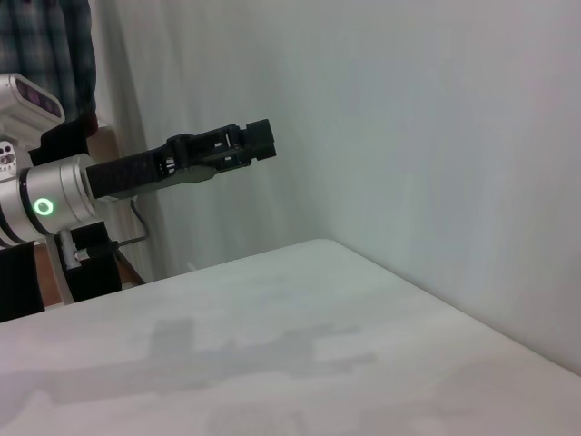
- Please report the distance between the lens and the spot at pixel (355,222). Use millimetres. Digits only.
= 760
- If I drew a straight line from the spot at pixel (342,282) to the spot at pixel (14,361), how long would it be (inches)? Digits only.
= 15.5
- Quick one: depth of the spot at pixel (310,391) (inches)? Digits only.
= 19.7
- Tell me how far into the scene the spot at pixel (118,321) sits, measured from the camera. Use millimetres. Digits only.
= 688
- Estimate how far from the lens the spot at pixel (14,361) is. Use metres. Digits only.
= 0.630
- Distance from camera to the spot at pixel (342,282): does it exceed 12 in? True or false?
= True.
